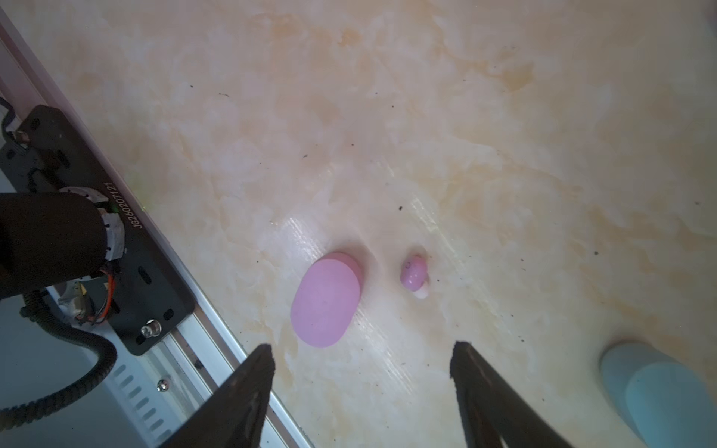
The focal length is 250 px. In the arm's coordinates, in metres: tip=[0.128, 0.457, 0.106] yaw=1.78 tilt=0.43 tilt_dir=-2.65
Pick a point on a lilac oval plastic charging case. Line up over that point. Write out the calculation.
Lilac oval plastic charging case: at (326, 301)
Spot straight below the gripper: (377, 283)
Gap right in the image ≈ -0.032 m
Gap up in the image ≈ -0.005 m
Image right, in the arm's axes = (cos(yaw), sin(yaw)) = (cos(1.78), sin(1.78)) = (-0.208, 0.978)
Image up, in the arm's axes = (-sin(yaw), cos(yaw)) = (-0.978, -0.208)
Move = gap right × image right + gap up × image up = -0.032 × (-0.208, 0.978) + (-0.005) × (-0.978, -0.208) = (0.012, -0.030) m
Goal = tip + move = (0.128, 0.457) + (0.012, -0.030) = (0.140, 0.427) m
Distance to move = √(0.012² + (-0.030)²) = 0.032 m
Lined up already (within 0.02 m)? 0.032 ≥ 0.02, so no
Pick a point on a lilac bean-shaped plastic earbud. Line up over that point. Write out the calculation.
Lilac bean-shaped plastic earbud: at (413, 276)
Spot straight below the gripper: (377, 283)
Gap right in the image ≈ 0.025 m
Gap up in the image ≈ 0.009 m
Image right, in the arm's axes = (cos(yaw), sin(yaw)) = (cos(1.78), sin(1.78)) = (-0.208, 0.978)
Image up, in the arm's axes = (-sin(yaw), cos(yaw)) = (-0.978, -0.208)
Move = gap right × image right + gap up × image up = 0.025 × (-0.208, 0.978) + 0.009 × (-0.978, -0.208) = (-0.014, 0.023) m
Goal = tip + move = (0.128, 0.457) + (-0.014, 0.023) = (0.114, 0.480) m
Distance to move = √((-0.014)² + 0.023²) = 0.027 m
Lined up already (within 0.02 m)? 0.027 ≥ 0.02, so no
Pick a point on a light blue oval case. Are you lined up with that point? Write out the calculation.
Light blue oval case: at (655, 391)
Spot straight below the gripper: (377, 283)
Gap right in the image ≈ 0.161 m
Gap up in the image ≈ -0.045 m
Image right, in the arm's axes = (cos(yaw), sin(yaw)) = (cos(1.78), sin(1.78)) = (-0.208, 0.978)
Image up, in the arm's axes = (-sin(yaw), cos(yaw)) = (-0.978, -0.208)
Move = gap right × image right + gap up × image up = 0.161 × (-0.208, 0.978) + (-0.045) × (-0.978, -0.208) = (0.011, 0.167) m
Goal = tip + move = (0.128, 0.457) + (0.011, 0.167) = (0.139, 0.624) m
Distance to move = √(0.011² + 0.167²) = 0.167 m
Lined up (within 0.02 m)? 0.167 ≥ 0.02, so no
